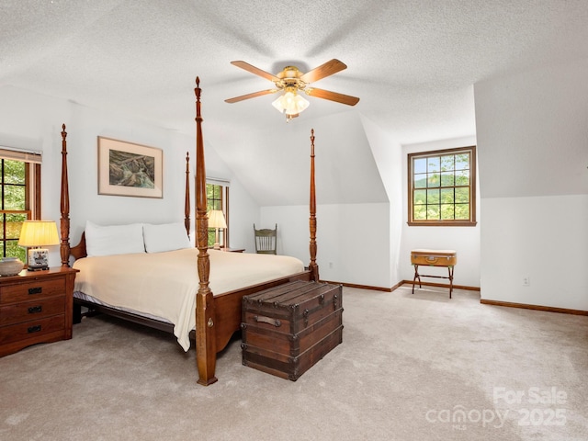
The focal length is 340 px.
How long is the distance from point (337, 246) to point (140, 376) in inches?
152

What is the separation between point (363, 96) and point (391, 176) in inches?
77.2

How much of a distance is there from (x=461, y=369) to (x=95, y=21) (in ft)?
11.6

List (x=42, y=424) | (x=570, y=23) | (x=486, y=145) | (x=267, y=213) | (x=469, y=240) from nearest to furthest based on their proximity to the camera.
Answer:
1. (x=42, y=424)
2. (x=570, y=23)
3. (x=486, y=145)
4. (x=469, y=240)
5. (x=267, y=213)

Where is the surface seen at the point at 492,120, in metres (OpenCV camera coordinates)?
(2.08, -1.04, 3.55)

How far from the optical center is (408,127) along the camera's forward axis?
4672 millimetres

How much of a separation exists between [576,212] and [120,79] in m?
5.18

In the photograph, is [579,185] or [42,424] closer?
[42,424]

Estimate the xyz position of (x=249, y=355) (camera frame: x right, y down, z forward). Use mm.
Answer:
(-338, 1022, 2578)

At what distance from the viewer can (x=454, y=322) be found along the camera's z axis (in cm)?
370

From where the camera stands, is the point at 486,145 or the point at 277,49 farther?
the point at 486,145

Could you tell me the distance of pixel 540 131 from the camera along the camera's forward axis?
11.5 ft

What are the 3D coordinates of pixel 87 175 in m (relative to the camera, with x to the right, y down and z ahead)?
(-2.43, -0.54, 4.00)

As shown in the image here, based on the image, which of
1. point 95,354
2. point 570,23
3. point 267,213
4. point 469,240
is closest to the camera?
point 570,23

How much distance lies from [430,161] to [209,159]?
363cm

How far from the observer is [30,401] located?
6.83ft

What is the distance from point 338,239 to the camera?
575cm

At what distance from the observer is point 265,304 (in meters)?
2.49

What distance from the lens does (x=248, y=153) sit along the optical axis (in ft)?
17.9

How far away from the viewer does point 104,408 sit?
2.01 m

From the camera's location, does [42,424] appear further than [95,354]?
No

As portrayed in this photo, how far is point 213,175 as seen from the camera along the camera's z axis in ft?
18.3

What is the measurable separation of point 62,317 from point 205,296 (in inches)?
68.8
